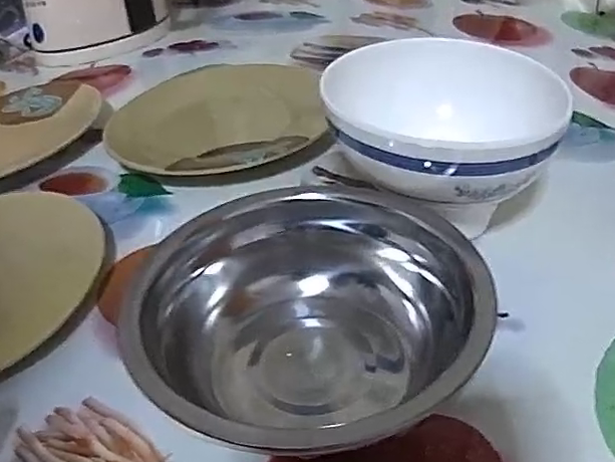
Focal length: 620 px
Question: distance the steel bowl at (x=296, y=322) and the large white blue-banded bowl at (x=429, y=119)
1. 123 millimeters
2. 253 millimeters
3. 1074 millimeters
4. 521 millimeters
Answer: 1.

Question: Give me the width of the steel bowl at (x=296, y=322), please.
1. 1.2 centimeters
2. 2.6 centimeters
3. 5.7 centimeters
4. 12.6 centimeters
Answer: 4.

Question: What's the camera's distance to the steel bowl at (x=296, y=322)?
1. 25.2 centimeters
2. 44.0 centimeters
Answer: 1.

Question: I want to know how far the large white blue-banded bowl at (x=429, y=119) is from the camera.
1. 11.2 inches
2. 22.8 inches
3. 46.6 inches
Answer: 1.

